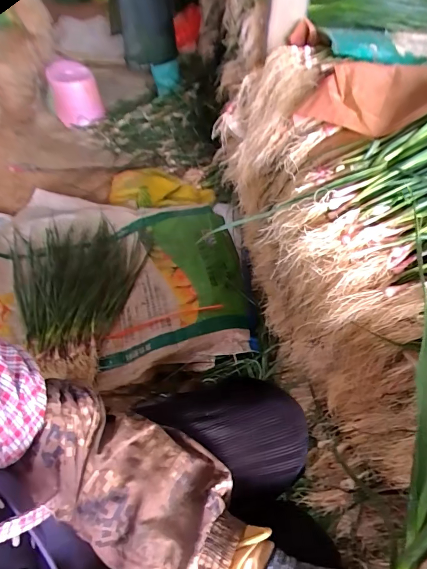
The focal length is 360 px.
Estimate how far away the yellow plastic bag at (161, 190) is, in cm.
137.9
